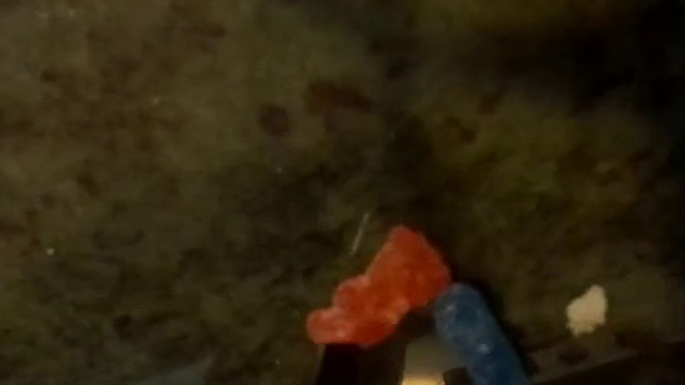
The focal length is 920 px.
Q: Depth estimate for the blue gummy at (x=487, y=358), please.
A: 16.3 centimetres
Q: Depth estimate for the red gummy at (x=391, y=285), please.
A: 16.4 centimetres
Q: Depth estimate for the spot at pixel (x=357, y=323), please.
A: 16.7 centimetres
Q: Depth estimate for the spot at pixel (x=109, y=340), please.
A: 18.1 centimetres
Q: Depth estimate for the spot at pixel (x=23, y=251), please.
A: 17.7 centimetres
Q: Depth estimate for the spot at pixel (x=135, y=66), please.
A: 16.4 centimetres
